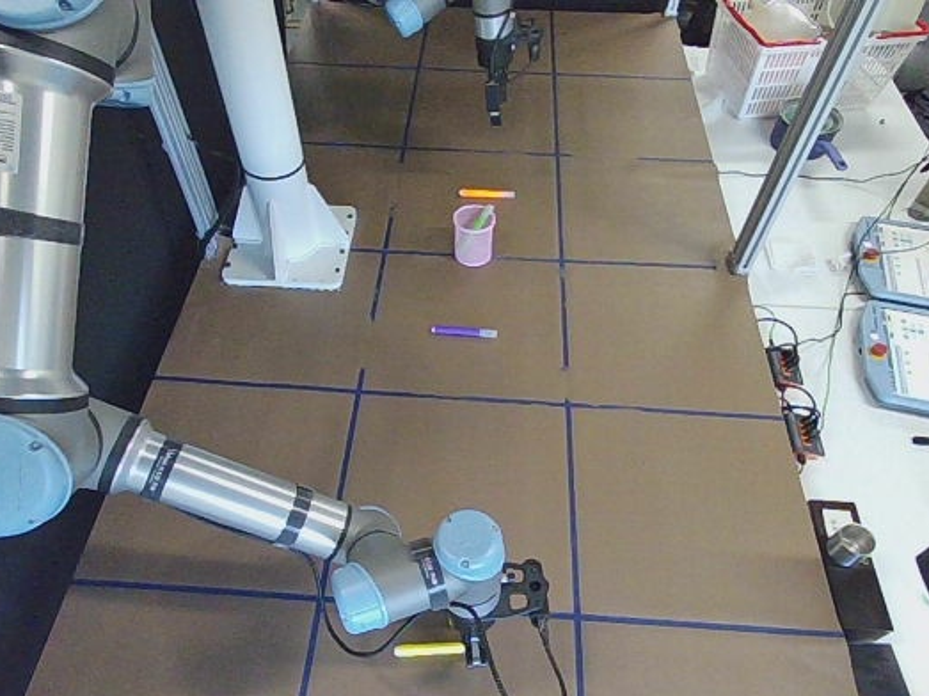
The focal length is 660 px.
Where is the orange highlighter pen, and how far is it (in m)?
(466, 192), 1.603 m
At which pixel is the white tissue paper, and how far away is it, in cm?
(780, 253), 162.5 cm
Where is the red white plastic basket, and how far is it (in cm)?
(770, 57), 181.9 cm
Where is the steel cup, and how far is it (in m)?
(848, 544), 1.082 m
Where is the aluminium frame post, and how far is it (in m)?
(844, 27), 1.033 m
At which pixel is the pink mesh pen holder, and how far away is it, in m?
(475, 249), 1.439 m
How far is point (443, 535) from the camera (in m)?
0.713
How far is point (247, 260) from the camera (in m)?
1.441
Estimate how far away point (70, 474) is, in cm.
58.6
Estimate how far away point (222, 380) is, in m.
1.268
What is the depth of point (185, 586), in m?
1.034
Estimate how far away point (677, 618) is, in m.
1.005
